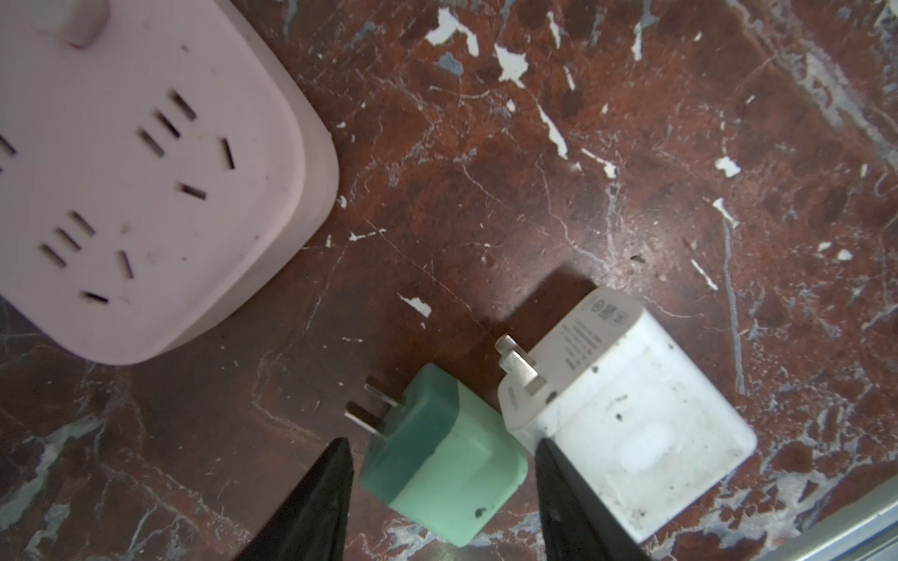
Question: Which side of the white charger at <627, 427>, left or right as the camera sees it, would you poke so that it slides farther from the pink power strip at <145, 169>?
(A) right
(B) left
Answer: B

Question: Suppose the image is cut down the middle and the two halves trade places. Would the white charger at <627, 427> then sit in the right-hand half?
(A) yes
(B) no
Answer: B

Question: Would cropping away the left half of this picture keep the pink power strip at <145, 169> in view?
(A) yes
(B) no
Answer: B

